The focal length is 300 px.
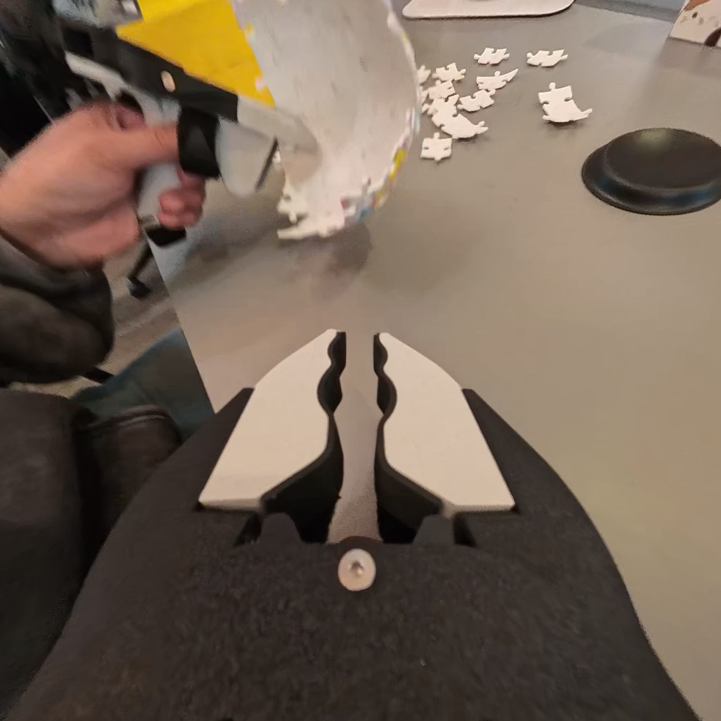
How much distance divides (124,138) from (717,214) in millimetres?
390

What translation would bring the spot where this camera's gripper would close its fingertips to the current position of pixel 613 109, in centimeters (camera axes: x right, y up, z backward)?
(22.6, 21.4, -12.7)

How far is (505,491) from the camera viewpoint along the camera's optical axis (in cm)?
6.5

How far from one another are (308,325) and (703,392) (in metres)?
0.229

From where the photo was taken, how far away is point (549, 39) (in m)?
0.343

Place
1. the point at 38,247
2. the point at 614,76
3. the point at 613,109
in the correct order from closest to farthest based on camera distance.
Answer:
the point at 38,247 → the point at 613,109 → the point at 614,76

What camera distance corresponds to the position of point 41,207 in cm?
19.2

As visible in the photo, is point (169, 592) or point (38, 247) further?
point (38, 247)

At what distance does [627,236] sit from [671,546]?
0.190 meters

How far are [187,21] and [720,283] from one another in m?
0.499

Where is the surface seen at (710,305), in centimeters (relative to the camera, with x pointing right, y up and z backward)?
(20.5, 3.2, -17.7)

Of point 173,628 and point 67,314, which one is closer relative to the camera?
point 173,628

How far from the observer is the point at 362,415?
0.601ft

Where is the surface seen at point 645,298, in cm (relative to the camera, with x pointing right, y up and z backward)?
(17.6, 3.8, -18.6)

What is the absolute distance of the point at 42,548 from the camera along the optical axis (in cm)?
16.1

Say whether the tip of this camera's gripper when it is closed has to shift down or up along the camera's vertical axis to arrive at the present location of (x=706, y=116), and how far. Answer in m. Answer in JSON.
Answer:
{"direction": "up", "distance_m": 0.189}

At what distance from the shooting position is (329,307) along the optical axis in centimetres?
22.5

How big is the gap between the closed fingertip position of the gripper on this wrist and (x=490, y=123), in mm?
293

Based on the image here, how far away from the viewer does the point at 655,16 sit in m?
0.327

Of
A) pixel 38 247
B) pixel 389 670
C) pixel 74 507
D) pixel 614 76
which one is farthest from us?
pixel 614 76

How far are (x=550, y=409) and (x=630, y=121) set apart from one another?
0.922ft

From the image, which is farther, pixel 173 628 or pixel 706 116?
pixel 706 116

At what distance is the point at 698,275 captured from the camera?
0.187m

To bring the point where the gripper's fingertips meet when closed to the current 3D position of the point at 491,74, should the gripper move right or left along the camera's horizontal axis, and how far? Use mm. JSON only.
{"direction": "right", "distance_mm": 145}

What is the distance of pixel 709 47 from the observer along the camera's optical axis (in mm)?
287

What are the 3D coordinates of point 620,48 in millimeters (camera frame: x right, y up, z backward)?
(268, 322, -312)

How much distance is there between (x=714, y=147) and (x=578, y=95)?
0.437 ft
